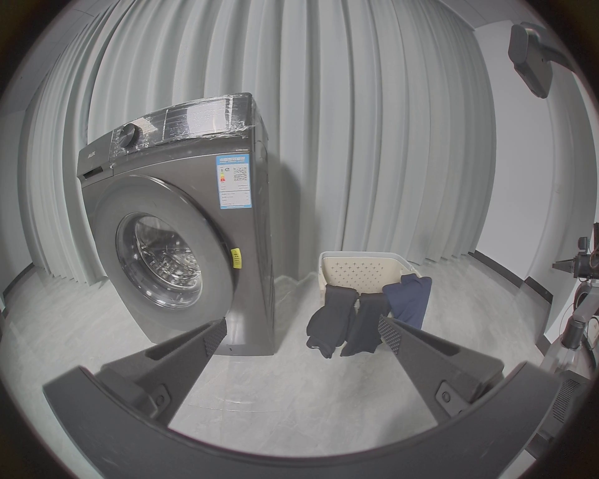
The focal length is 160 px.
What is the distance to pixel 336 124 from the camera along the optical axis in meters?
0.730

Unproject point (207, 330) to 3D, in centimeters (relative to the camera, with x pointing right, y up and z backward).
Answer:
(-5.2, -5.2, -7.8)

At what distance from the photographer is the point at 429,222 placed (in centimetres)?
104.3

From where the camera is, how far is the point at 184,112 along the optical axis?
23.0cm

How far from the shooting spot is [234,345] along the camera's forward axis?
1.678ft

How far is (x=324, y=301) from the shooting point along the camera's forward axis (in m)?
0.504

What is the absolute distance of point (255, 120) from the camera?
277 millimetres

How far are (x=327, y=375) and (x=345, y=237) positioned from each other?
783 millimetres

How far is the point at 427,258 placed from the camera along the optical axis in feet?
4.237

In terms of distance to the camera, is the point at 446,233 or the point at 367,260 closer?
the point at 367,260

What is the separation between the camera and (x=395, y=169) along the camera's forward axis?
2.786 ft

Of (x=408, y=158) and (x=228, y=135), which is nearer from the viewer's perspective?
(x=228, y=135)

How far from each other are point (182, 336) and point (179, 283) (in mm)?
532

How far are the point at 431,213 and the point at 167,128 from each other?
58.82 inches

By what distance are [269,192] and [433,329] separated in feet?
3.700

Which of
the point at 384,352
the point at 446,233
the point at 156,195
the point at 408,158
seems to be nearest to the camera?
the point at 156,195

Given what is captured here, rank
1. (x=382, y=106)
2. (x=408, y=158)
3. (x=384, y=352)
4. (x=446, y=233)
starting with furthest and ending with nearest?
(x=446, y=233)
(x=408, y=158)
(x=382, y=106)
(x=384, y=352)

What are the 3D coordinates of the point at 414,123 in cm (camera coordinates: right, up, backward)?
(74.8, 74.7, -76.4)

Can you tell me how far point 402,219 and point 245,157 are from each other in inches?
43.90

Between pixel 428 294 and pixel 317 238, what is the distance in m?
0.691

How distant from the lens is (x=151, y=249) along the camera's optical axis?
16.19 inches

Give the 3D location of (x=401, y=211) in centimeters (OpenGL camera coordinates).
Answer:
(71.5, 19.0, -101.4)

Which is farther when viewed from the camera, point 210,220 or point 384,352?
point 384,352
